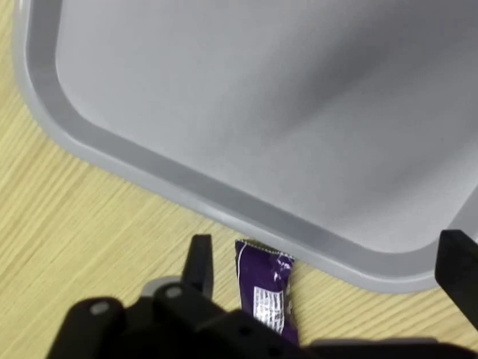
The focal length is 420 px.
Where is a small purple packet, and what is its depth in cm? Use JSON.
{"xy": [266, 281], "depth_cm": 26.7}
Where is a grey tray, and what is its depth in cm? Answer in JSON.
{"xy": [197, 102], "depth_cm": 25.7}
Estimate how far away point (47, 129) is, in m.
0.272
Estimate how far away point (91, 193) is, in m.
0.304
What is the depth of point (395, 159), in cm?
24.1
